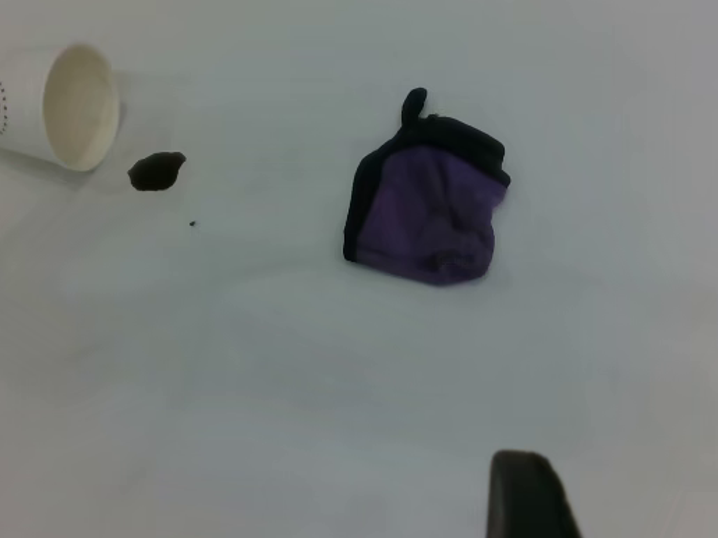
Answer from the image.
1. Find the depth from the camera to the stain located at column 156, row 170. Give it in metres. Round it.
around 0.61 m
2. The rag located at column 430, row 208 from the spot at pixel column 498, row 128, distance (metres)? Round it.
around 0.10 m
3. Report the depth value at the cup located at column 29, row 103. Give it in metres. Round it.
around 0.56 m
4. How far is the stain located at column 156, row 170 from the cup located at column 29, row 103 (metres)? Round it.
around 0.10 m
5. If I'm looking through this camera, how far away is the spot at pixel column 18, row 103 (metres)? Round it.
around 0.56 m
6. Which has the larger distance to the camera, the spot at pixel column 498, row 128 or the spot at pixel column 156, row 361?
the spot at pixel column 498, row 128
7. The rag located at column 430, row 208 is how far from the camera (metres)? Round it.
around 0.57 m
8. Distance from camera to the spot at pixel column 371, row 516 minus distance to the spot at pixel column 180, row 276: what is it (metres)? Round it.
around -0.09 m
